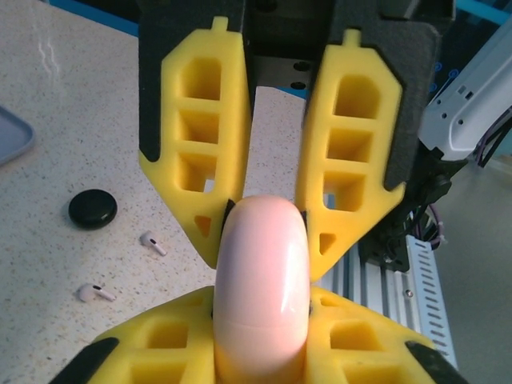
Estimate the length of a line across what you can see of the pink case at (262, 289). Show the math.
Actual size ≈ 1.9 cm
Opposite edges: (214, 289), (310, 289)
Size in pixels = 310 - 214 = 96 px
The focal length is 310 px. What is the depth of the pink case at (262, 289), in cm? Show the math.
Distance = focal length · actual size / size in pixels = 310 · 1.9 / 96 = 6.1 cm
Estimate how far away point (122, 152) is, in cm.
42.5
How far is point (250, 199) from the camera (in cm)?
7.5
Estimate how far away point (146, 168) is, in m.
0.083
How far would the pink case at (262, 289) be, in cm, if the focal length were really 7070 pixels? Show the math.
Distance = focal length · actual size / size in pixels = 7070 · 1.9 / 96 = 139.9 cm
